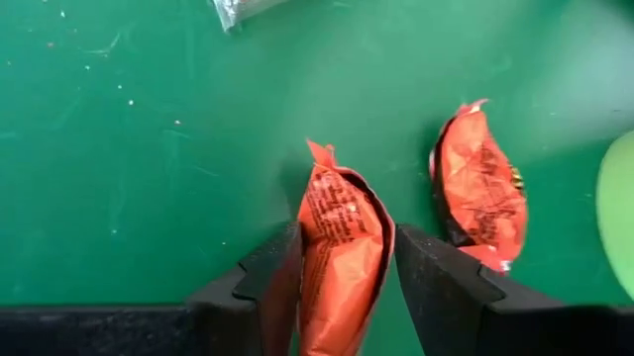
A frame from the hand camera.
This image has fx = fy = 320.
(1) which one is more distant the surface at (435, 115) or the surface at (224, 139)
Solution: Farther: the surface at (435, 115)
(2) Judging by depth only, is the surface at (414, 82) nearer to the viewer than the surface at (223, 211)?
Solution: no
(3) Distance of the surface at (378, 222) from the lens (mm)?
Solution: I'd estimate 99 millimeters.
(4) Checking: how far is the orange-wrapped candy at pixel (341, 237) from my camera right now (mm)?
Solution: About 95 millimeters.
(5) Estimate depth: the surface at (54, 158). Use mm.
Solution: It's roughly 88 millimeters from the lens.
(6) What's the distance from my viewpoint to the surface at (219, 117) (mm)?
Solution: Roughly 105 millimeters.
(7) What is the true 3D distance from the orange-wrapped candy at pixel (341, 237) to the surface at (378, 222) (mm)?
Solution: It's about 13 millimeters.
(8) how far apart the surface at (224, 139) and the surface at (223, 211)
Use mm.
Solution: It comes to 23 millimeters.
